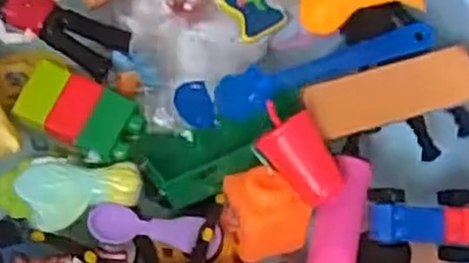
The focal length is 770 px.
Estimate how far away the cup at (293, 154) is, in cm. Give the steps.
Opposite edges: (267, 107), (342, 183)
Actual size across the view ~ 5.4 cm
Size in the image = sqrt((342 - 267)**2 + (183 - 107)**2) = 107 px
Distance = focal length * actual size / size in the image = 770 * 5.4 / 107 = 38.9 cm
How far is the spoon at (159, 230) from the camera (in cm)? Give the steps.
Opposite edges: (85, 221), (199, 239)
Actual size across the view ~ 5.8 cm
Size in the image = sqrt((199 - 85)**2 + (239 - 221)**2) = 115 px
Distance = focal length * actual size / size in the image = 770 * 5.8 / 115 = 38.8 cm
